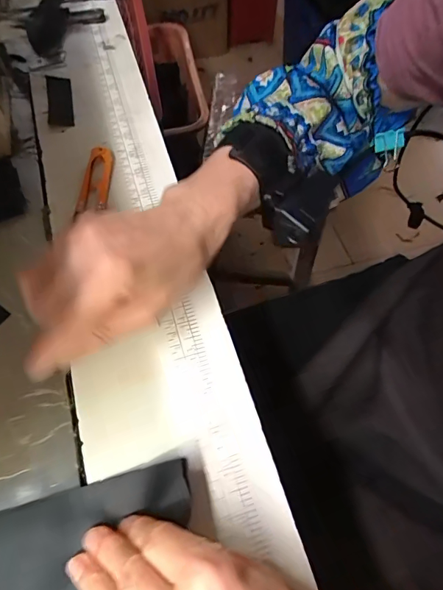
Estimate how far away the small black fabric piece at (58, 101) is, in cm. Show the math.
Edges: (58, 77), (61, 127)
Actual span ≈ 5.0 cm
Apparent span = sqrt((61 - 58)^2 + (127 - 77)^2) = 50 px
Focal length ≈ 430 px
Distance from the camera = focal length * actual span / apparent span = 430 * 5.0 / 50 = 43.0 cm
